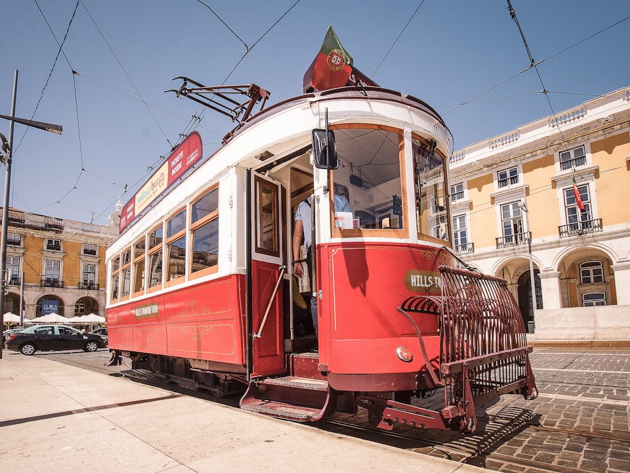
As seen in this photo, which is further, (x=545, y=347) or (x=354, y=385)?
(x=545, y=347)

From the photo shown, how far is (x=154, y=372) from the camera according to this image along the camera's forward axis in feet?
25.8

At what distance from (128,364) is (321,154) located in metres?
10.5

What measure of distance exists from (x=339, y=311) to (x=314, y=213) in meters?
1.02

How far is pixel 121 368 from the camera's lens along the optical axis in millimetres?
11545

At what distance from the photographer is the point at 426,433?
165 inches

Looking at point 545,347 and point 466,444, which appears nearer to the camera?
point 466,444

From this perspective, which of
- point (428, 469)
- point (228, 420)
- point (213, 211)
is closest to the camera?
point (428, 469)

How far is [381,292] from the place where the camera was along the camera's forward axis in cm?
373

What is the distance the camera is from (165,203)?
675cm

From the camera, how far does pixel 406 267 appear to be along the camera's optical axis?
385 centimetres

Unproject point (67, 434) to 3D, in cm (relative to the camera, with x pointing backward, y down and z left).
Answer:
(-380, 172, 215)

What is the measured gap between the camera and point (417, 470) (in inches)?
108

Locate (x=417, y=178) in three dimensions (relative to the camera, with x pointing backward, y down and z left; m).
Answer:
(-4.20, -0.55, -0.97)

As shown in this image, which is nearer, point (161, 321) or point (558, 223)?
point (161, 321)

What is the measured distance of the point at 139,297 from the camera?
7686mm

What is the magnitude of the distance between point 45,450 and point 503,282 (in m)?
4.23

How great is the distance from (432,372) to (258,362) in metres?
1.94

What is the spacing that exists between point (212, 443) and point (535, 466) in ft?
7.75

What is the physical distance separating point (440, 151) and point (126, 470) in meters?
3.87

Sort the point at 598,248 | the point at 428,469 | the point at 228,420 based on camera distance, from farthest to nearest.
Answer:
the point at 598,248 → the point at 228,420 → the point at 428,469

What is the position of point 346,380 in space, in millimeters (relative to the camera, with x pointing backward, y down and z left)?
(-3549, 1148, -248)

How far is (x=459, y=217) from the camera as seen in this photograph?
2879 cm
